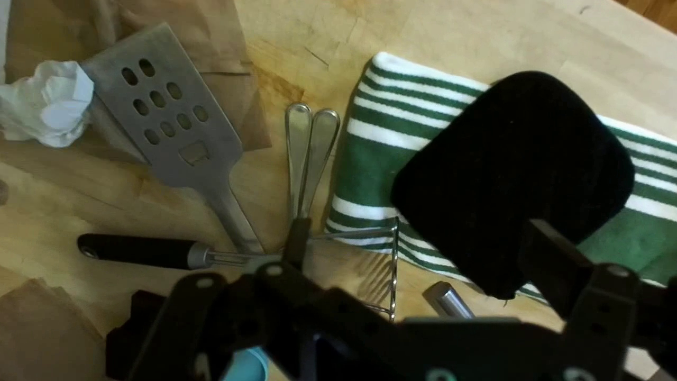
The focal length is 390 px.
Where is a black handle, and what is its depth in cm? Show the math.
Pixel: (151, 252)
Edges: (134, 263), (136, 237)
Span in the image = √((136 - 134)² + (263 - 237)²) = 26 px
Physical span ≈ 2.5 cm
Depth = focal length × physical span / span in the image = 390 × 2.5 / 26 = 37.5 cm
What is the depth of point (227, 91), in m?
0.328
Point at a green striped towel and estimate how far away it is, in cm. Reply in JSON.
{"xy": [410, 98], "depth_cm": 30.3}
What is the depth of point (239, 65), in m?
0.319
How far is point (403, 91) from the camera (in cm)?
30.4
